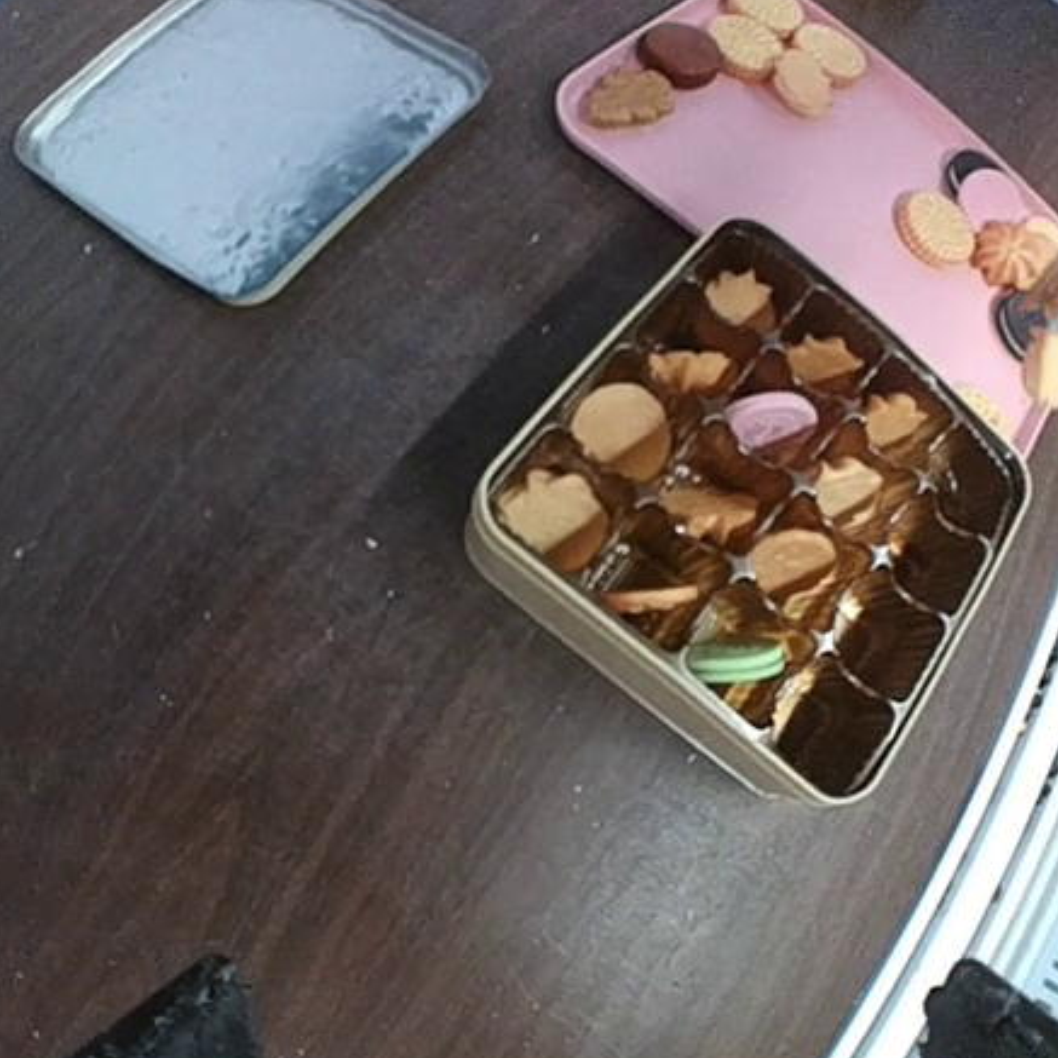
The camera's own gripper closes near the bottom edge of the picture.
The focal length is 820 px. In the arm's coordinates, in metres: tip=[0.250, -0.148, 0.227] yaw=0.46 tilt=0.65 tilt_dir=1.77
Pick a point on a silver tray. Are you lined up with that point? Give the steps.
Silver tray: at (231, 134)
Spot straight below the gripper: (483, 841)
Offset right in the image ~ -0.138 m
Offset up in the image ~ 0.316 m
Image right, in the arm's axes = (cos(yaw), sin(yaw)) = (cos(0.46), sin(0.46)) = (0.896, 0.444)
Image up, in the arm's axes = (-sin(yaw), cos(yaw)) = (-0.444, 0.896)
Move = offset right * image right + offset up * image up = -0.138 * (0.896, 0.444) + 0.316 * (-0.444, 0.896) = (-0.264, 0.222) m
Target = tip + move = (0.250, -0.148) + (-0.264, 0.222) = (-0.014, 0.074) m
Length of the move = sqrt((-0.264)**2 + 0.222**2) = 0.345 m
Lined up (within 0.02 m)? 0.345 >= 0.02, so no
